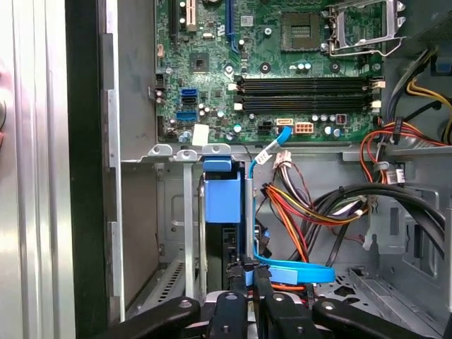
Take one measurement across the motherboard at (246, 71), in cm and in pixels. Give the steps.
Physical span ≈ 24.4 cm
Edges: (156, 71), (381, 71)
Span in pixels = 381 - 156 = 225 px
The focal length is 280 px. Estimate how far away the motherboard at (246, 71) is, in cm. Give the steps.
Distance = focal length × physical span / span in pixels = 280 × 24.4 / 225 = 30.4 cm
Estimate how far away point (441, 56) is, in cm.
30.2
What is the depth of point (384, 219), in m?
0.262
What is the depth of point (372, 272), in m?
0.316
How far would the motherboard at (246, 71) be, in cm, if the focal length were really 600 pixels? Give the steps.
Distance = focal length × physical span / span in pixels = 600 × 24.4 / 225 = 65.1 cm
